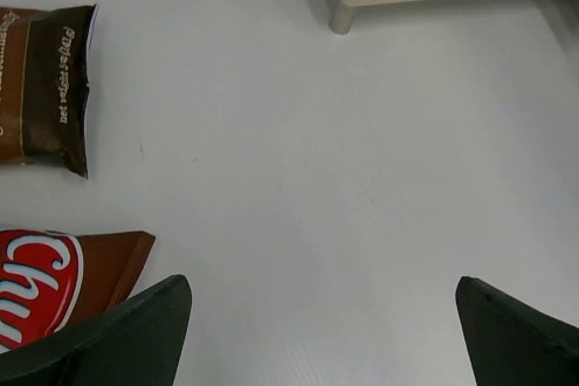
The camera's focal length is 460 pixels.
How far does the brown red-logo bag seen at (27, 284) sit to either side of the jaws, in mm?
Around 193mm left.
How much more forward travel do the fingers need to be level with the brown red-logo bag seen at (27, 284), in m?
Close to 0.077m.
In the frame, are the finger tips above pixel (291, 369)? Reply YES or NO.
YES.
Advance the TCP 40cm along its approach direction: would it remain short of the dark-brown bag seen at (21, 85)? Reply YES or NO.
NO
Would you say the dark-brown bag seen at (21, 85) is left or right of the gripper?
Hmm, left.
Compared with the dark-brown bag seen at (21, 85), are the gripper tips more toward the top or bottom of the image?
The gripper tips are closer to the bottom edge than the dark-brown bag seen at (21, 85).
